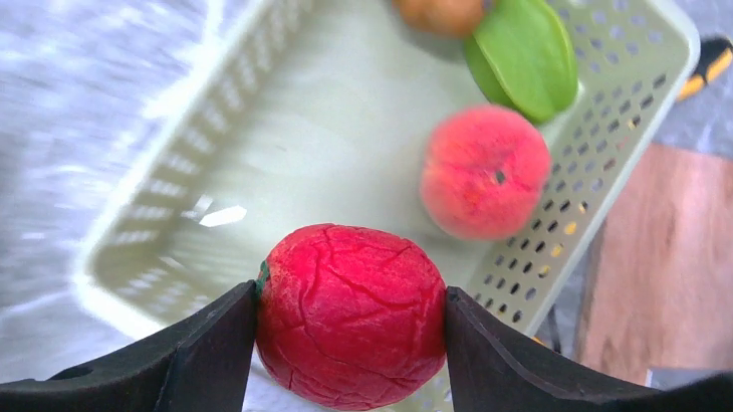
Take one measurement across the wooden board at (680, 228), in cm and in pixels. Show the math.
Physical span ≈ 17.0 cm
Edge pixels: (680, 151), (680, 367)
Apparent span = 367 - 151 = 216 px
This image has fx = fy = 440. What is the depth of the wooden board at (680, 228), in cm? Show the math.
Depth = focal length * physical span / apparent span = 440 * 17.0 / 216 = 34.6 cm
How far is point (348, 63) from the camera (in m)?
0.283
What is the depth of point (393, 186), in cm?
29.5
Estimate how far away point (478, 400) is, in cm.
10.0
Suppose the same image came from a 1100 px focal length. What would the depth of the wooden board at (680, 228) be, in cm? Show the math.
Depth = focal length * physical span / apparent span = 1100 * 17.0 / 216 = 86.6 cm
